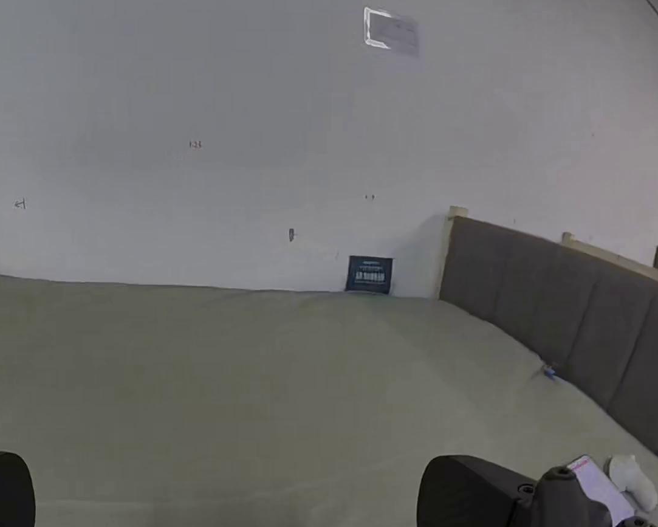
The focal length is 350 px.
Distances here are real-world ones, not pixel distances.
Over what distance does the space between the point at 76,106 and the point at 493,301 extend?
1455 millimetres

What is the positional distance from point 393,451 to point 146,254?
96.8 cm

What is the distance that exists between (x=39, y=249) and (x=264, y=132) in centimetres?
89.6

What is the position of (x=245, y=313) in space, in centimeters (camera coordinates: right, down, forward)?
(-22.0, 13.5, 89.6)

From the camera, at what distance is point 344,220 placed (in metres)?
1.23

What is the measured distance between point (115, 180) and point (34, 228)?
35.9 cm

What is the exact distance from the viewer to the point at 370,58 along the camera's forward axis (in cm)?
111.9

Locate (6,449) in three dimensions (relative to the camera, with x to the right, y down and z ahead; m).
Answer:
(-0.400, 0.245, 0.261)

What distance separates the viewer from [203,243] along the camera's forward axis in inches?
43.04

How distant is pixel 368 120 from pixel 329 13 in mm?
412

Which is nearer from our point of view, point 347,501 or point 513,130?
point 347,501

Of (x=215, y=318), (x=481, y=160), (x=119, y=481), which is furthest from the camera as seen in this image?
(x=481, y=160)

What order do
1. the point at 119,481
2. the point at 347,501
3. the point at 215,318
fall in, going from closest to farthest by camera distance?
the point at 119,481
the point at 347,501
the point at 215,318

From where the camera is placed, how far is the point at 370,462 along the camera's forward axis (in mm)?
434

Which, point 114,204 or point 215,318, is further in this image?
point 114,204

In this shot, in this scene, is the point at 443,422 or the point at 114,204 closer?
the point at 443,422

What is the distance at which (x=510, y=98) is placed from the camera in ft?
4.35

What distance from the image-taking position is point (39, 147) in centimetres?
83.4

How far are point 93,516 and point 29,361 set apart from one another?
0.39 m

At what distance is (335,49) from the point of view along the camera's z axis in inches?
42.35

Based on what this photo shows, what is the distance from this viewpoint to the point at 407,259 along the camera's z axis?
1339mm

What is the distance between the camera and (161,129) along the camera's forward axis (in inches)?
38.00

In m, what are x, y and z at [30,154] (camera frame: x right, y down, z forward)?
(-0.976, -0.408, 0.828)
